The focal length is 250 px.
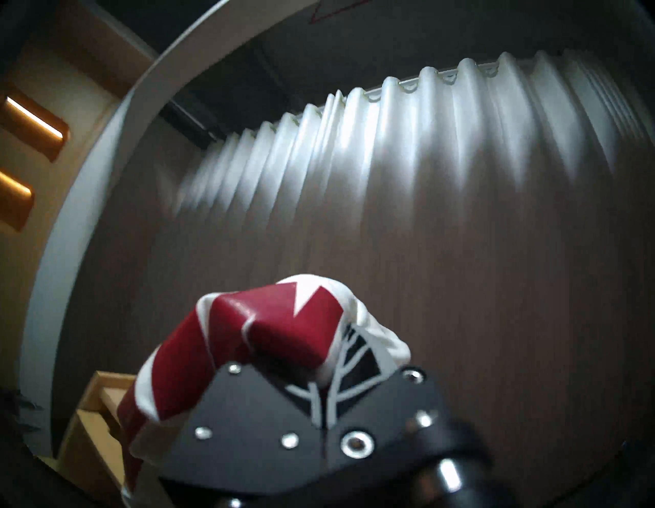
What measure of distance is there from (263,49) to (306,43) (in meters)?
0.51

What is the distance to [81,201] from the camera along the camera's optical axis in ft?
4.22

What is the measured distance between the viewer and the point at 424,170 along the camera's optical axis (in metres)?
1.12

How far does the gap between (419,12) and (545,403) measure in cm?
247.4

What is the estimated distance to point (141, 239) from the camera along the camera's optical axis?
2.09m

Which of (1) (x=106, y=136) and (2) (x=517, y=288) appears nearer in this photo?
(2) (x=517, y=288)

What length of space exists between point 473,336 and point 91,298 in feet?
8.47

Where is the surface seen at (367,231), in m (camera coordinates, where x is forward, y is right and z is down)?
(1.140, 0.201, -0.094)

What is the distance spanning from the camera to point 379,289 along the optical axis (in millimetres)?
1009

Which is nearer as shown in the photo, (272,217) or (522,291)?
(522,291)

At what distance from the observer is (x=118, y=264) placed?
1.92 meters

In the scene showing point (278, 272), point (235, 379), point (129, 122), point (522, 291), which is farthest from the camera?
point (129, 122)

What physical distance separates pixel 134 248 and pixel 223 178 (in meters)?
1.05

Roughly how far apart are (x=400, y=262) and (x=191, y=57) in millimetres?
1831

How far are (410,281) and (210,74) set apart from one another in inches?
115.17

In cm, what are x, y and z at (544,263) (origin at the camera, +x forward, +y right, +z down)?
(73.2, 74.1, 3.8)

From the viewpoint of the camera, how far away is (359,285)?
1.05m

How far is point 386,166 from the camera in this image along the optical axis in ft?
4.04

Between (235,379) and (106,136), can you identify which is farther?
(106,136)

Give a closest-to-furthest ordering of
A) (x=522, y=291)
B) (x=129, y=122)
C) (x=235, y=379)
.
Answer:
(x=235, y=379) → (x=522, y=291) → (x=129, y=122)

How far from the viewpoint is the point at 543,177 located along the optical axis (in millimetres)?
836

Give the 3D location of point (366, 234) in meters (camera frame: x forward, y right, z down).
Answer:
(1.136, 0.197, -0.078)

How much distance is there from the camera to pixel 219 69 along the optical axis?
2.42 metres
